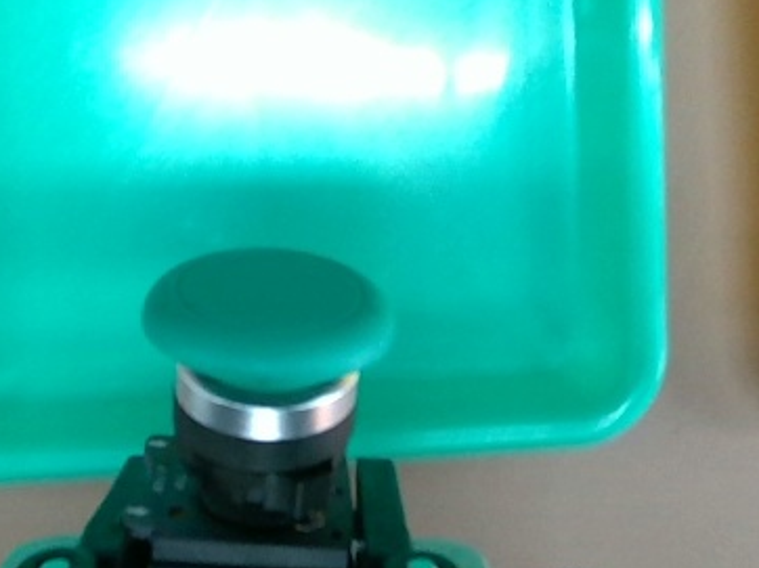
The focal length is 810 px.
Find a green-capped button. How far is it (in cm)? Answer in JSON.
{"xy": [258, 319], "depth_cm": 12.9}
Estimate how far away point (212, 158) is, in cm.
27.6
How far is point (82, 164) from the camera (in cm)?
27.5
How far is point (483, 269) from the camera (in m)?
0.281
